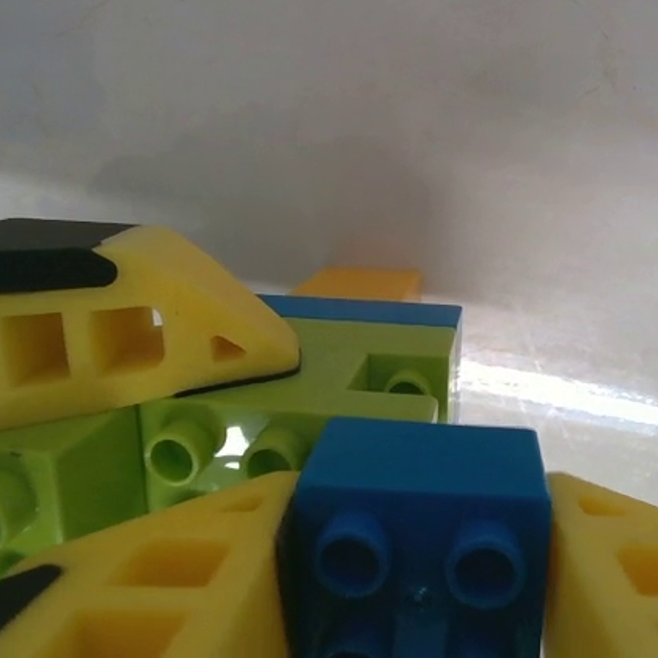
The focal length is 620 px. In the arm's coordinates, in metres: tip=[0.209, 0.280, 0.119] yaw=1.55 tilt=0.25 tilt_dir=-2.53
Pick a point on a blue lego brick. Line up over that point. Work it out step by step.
Blue lego brick: pixel (314, 308)
Going straight down, the gripper lands at: (420, 501)
Offset right in the picture ≈ -0.032 m
Offset up in the picture ≈ 0.013 m
Picture right, in the arm's axes = (cos(yaw), sin(yaw)) = (cos(1.55), sin(1.55)) = (0.021, 1.000)
Picture up, in the arm's axes = (-sin(yaw), cos(yaw)) = (-1.000, 0.021)
Move = offset right · picture right + offset up · picture up = -0.032 · (0.021, 1.000) + 0.013 · (-1.000, 0.021) = (-0.014, -0.032) m
Goal = tip + move = (0.209, 0.280) + (-0.014, -0.032) = (0.195, 0.248) m
Distance to move = √((-0.014)² + (-0.032)²) = 0.035 m
Already lined up (within 0.02 m)? 0.035 ≥ 0.02, so no
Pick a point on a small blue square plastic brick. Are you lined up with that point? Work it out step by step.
Small blue square plastic brick: pixel (416, 541)
Going straight down, the gripper lands at: (420, 501)
Offset right in the picture ≈ 0.002 m
Offset up in the picture ≈ 0.008 m, ignoring height (the point only appears below the landing spot because of the viewpoint)
Picture right, in the arm's axes = (cos(yaw), sin(yaw)) = (cos(1.55), sin(1.55)) = (0.021, 1.000)
Picture up, in the arm's axes = (-sin(yaw), cos(yaw)) = (-1.000, 0.021)
Move = offset right · picture right + offset up · picture up = 0.002 · (0.021, 1.000) + 0.008 · (-1.000, 0.021) = (-0.008, 0.002) m
Goal = tip + move = (0.209, 0.280) + (-0.008, 0.002) = (0.201, 0.282) m
Distance to move = √((-0.008)² + 0.002²) = 0.008 m
Lined up (within 0.02 m)? 0.008 < 0.02, so yes
